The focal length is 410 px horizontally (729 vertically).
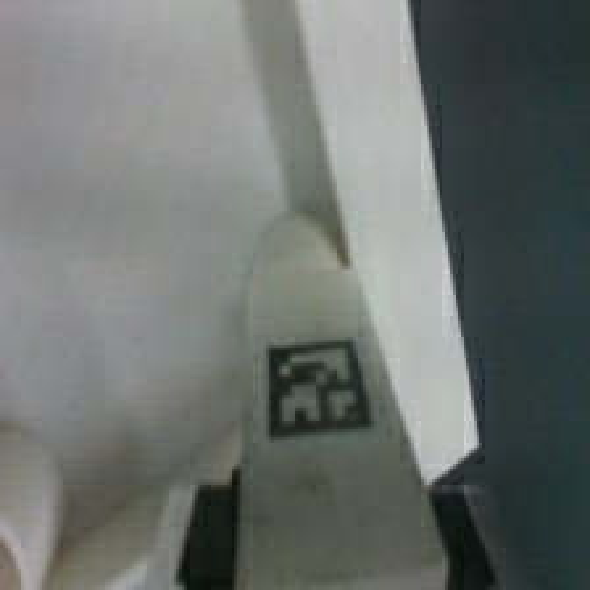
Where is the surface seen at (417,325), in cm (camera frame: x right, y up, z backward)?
(3.7, -0.6, -12.9)

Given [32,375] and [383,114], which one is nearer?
[383,114]

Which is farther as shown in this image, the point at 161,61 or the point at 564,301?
the point at 564,301

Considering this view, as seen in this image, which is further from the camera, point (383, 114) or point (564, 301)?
point (564, 301)

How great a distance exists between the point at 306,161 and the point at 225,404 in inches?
2.35

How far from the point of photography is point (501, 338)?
0.536 ft

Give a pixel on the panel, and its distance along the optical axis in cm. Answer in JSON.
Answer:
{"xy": [133, 212], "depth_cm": 14.1}

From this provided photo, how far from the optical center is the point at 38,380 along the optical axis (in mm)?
151

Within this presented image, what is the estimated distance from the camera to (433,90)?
5.60 inches

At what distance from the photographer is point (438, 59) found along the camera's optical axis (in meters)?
0.14

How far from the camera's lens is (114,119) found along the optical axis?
13.5 centimetres

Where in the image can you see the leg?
(317, 396)

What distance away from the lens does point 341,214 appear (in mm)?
121

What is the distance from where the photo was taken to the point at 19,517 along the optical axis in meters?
0.14

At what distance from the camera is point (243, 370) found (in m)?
0.15

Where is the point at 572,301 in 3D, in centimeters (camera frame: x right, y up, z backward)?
(10.7, -0.2, -16.3)

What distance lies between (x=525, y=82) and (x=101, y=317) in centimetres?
15.5

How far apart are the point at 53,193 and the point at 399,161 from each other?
111 mm

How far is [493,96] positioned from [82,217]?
14.2cm
